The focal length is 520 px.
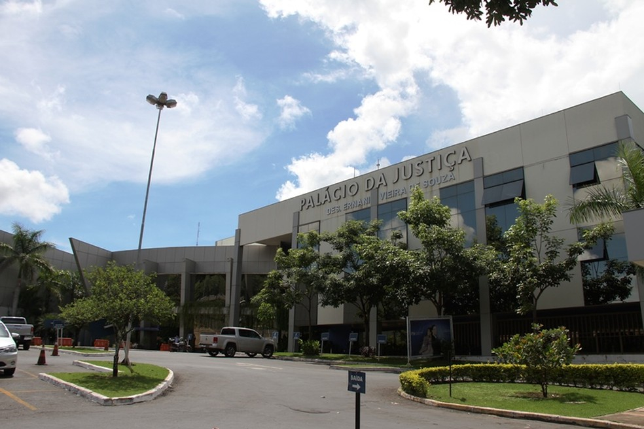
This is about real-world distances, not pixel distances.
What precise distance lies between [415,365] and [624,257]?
428 inches

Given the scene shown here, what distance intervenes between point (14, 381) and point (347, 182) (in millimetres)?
28673

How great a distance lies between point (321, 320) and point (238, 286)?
11.7 metres

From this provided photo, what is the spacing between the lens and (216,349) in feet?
100

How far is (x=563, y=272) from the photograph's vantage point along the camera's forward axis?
924 inches

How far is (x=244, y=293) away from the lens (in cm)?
5109

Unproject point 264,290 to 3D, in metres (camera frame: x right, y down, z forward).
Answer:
(-4.00, 5.32, 36.50)

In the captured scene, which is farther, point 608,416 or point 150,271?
point 150,271

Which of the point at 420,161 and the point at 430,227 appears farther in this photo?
the point at 420,161

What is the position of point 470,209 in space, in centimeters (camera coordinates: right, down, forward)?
(872, -29, 3062)

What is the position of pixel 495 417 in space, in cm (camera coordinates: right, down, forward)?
(390, 458, 1178)

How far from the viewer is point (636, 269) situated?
22.2m

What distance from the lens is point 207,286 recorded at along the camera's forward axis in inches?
2045

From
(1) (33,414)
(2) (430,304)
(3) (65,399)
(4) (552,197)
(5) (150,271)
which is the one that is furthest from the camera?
(5) (150,271)

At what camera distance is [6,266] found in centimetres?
4672

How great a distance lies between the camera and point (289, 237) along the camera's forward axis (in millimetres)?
47094

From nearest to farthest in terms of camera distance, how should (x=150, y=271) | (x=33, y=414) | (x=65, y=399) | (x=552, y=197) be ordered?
(x=33, y=414) < (x=65, y=399) < (x=552, y=197) < (x=150, y=271)

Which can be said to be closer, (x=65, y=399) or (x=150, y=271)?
(x=65, y=399)

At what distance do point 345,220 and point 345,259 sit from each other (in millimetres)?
6080

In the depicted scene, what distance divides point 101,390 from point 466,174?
79.8 ft

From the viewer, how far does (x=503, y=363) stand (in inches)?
738

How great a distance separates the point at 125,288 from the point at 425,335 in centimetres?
975

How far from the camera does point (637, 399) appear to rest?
13.5 m
